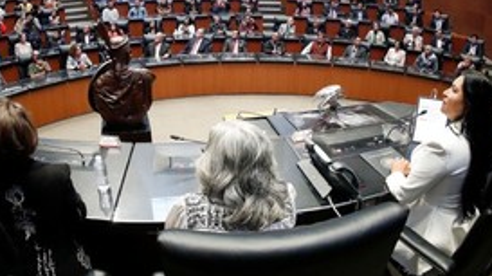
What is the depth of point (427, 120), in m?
3.015
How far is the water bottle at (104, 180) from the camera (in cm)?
242.4
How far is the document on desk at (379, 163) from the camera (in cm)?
281.4
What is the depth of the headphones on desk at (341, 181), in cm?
239.5
